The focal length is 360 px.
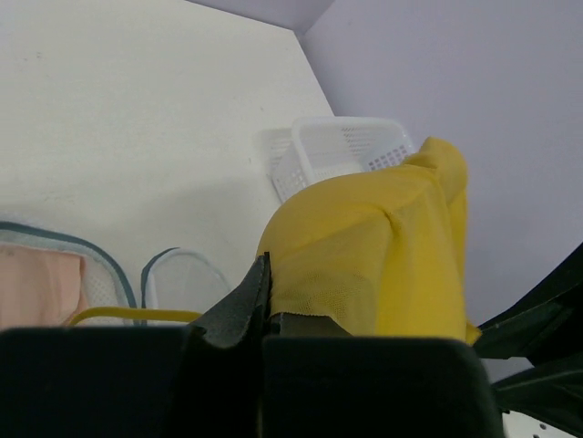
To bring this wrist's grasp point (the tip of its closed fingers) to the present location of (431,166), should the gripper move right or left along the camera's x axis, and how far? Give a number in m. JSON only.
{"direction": "right", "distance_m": 0.073}

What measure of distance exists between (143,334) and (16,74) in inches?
17.90

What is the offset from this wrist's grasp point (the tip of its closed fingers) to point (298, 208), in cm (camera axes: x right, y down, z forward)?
(0.9, -2.3, 0.3)

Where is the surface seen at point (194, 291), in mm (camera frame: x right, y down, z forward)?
(-108, 79, 404)

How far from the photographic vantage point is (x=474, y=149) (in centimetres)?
64.4

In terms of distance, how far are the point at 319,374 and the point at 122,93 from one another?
0.489 meters

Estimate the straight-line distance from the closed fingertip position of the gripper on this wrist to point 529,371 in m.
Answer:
0.154

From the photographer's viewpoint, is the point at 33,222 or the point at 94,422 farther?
the point at 33,222

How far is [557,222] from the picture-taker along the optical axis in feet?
1.926

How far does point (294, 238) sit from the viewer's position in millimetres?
137

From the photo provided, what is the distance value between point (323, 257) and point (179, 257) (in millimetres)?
313

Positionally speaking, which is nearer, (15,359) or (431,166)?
(15,359)

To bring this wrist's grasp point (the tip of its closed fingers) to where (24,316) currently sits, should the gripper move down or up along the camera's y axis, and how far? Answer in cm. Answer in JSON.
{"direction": "down", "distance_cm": 4.6}

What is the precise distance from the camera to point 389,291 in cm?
14.5

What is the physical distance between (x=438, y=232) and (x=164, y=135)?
0.393m

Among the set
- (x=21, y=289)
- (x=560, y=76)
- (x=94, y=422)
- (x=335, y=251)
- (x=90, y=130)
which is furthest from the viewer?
(x=560, y=76)

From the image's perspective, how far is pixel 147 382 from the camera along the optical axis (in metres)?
0.031

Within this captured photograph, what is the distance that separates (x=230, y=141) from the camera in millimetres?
530

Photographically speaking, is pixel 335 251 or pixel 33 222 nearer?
pixel 335 251

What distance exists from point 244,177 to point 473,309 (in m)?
0.532

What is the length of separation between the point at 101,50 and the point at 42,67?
81mm

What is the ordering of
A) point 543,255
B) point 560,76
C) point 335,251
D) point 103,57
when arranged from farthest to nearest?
point 543,255 > point 560,76 > point 103,57 > point 335,251

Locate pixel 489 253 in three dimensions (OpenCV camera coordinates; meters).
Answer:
(0.375, 0.060, 0.666)

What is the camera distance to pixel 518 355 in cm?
24.2

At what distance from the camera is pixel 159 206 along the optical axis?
0.415 meters

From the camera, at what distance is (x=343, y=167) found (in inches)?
27.45

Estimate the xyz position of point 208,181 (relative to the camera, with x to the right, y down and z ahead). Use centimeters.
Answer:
(-10.9, -5.3, 47.5)
